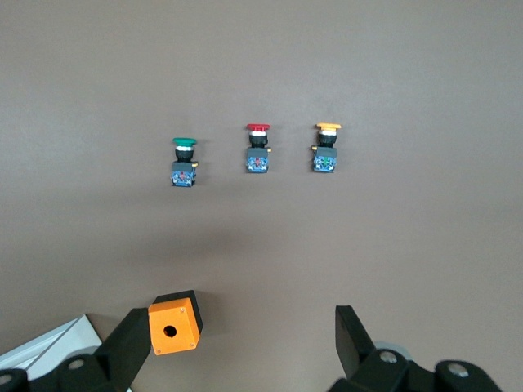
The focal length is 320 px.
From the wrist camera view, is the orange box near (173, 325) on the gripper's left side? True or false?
true

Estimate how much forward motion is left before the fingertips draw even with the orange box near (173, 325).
33.5 centimeters

